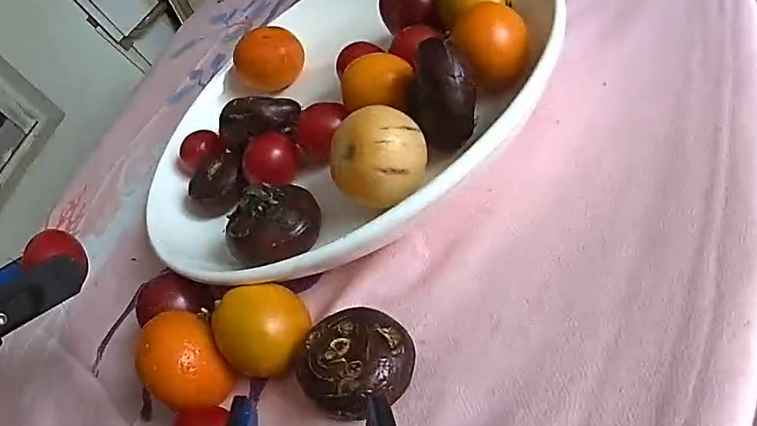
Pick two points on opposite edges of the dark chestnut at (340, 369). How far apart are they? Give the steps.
Real size ≈ 4.0 cm
Endpoints: (301, 389), (409, 335)
Apparent size = sqrt((409 - 301)^2 + (389 - 335)^2) = 121 px
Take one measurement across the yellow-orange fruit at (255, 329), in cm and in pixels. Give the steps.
Real size ≈ 3.6 cm
Endpoints: (234, 368), (280, 286)
Apparent size = sqrt((280 - 234)^2 + (368 - 286)^2) = 94 px
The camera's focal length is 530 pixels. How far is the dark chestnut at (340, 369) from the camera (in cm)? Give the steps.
Depth = focal length * real size / apparent size = 530 * 4.0 / 121 = 17.5 cm
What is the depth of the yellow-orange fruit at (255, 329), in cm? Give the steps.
Depth = focal length * real size / apparent size = 530 * 3.6 / 94 = 20.3 cm
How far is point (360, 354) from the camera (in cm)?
17.2
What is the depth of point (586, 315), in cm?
15.0
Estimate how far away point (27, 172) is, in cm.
126.3
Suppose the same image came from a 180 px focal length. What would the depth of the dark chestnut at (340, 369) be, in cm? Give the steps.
Depth = focal length * real size / apparent size = 180 * 4.0 / 121 = 6.0 cm
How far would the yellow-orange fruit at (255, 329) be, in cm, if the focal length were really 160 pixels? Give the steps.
Depth = focal length * real size / apparent size = 160 * 3.6 / 94 = 6.1 cm
